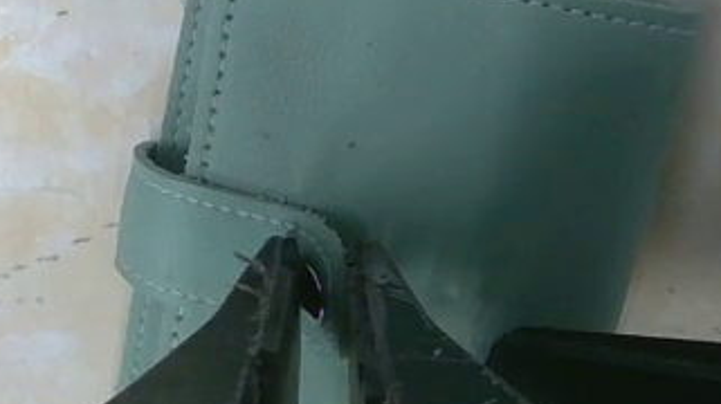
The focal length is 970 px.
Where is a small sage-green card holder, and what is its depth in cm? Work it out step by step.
Location: (421, 104)
Edges: (159, 136), (637, 245)
Size in the image = √((637 - 159)² + (245 - 136)²) = 490 px
Actual size ≈ 7.9 cm
Depth = focal length × actual size / size in the image = 970 × 7.9 / 490 = 15.6 cm
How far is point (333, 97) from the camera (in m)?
0.147
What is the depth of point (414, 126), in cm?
14.7
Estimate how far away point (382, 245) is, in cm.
14.8
